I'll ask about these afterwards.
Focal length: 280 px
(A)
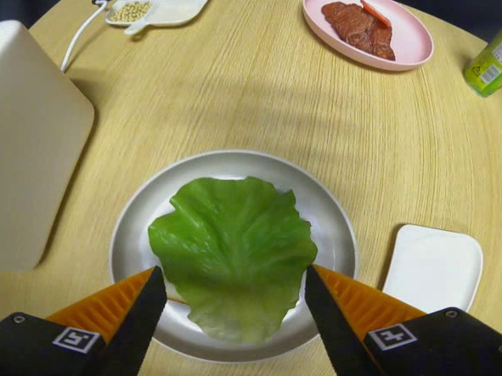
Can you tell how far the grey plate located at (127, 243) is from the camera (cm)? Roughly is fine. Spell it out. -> twenty-two centimetres
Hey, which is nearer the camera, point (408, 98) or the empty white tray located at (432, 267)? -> the empty white tray located at (432, 267)
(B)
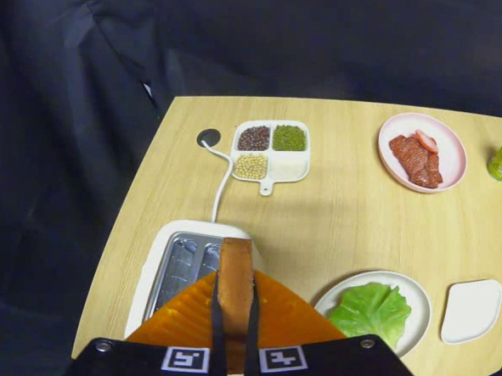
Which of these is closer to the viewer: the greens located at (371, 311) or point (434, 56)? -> the greens located at (371, 311)
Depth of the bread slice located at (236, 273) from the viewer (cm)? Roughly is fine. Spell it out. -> thirteen centimetres
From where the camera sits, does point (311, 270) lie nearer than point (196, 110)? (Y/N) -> Y
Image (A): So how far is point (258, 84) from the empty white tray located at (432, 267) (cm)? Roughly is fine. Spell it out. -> thirty centimetres
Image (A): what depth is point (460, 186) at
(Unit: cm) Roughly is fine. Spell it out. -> twenty-seven centimetres
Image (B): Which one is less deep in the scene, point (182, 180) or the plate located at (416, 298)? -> the plate located at (416, 298)
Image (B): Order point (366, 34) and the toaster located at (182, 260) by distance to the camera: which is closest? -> the toaster located at (182, 260)
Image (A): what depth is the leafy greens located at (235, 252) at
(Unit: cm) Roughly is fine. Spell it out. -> twenty-one centimetres
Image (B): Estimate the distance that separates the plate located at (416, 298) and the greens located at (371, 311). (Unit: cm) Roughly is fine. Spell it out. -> eight centimetres
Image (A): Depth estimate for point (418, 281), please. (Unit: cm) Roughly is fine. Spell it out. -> twenty-three centimetres
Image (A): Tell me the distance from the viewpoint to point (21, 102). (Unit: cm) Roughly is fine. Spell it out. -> fifteen centimetres
